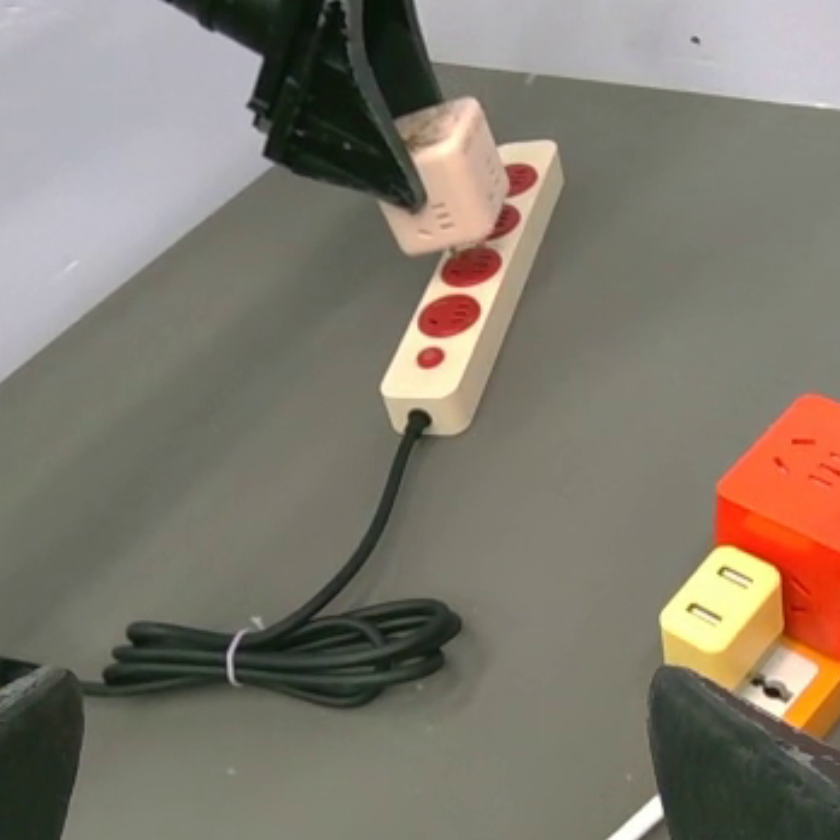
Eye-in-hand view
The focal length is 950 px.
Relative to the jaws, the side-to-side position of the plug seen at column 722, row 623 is 11.5 cm right.
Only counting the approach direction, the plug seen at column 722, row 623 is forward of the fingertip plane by 10.5 cm.
